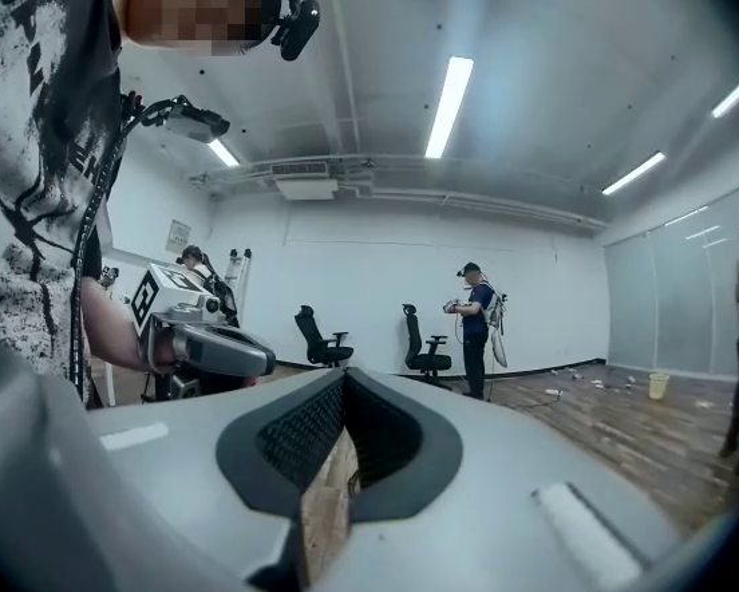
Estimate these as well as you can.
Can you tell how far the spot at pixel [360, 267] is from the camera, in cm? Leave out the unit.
325
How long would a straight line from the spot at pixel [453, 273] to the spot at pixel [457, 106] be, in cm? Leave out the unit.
241
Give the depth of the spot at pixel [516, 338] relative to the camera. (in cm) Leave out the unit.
318
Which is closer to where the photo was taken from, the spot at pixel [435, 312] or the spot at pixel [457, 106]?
spot at pixel [457, 106]
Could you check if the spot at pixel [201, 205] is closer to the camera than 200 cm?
no
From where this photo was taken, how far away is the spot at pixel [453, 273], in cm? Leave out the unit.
324
